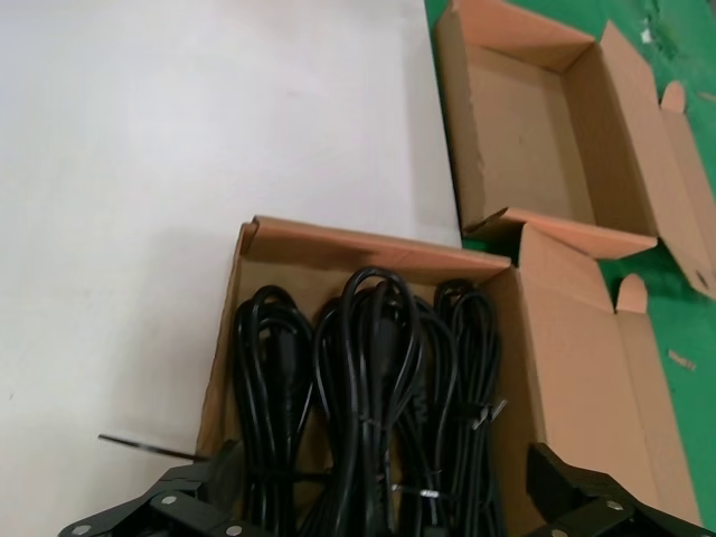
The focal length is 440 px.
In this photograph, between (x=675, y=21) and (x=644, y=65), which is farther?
(x=675, y=21)

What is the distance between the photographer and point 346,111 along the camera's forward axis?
0.365 m

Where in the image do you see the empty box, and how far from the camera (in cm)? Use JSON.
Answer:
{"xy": [526, 123], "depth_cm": 46.0}

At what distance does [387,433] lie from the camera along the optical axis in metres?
0.236

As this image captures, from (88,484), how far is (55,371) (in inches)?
2.35

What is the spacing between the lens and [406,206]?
35.5cm

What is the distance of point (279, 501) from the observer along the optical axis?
0.231 meters

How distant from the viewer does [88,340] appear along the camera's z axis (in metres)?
0.236

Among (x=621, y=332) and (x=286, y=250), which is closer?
(x=286, y=250)

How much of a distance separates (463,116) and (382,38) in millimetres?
117

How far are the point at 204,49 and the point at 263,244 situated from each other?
17.4cm

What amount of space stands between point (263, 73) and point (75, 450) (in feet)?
0.935

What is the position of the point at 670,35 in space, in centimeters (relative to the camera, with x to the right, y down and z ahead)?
(47.3, -36.1, 66.1)

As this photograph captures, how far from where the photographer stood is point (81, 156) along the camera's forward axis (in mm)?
267

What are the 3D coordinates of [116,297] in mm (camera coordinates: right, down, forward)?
(-139, 15, 249)

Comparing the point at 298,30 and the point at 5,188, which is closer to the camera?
the point at 5,188

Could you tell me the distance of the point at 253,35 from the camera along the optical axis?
0.353 metres

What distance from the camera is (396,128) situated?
0.380 metres
